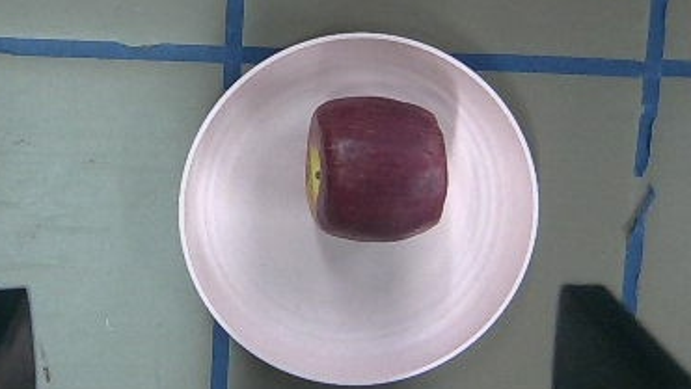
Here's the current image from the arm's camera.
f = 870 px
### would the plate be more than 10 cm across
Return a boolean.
True

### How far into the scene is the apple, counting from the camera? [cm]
Depth: 41 cm.

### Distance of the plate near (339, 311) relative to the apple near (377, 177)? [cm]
Looks like 12 cm.

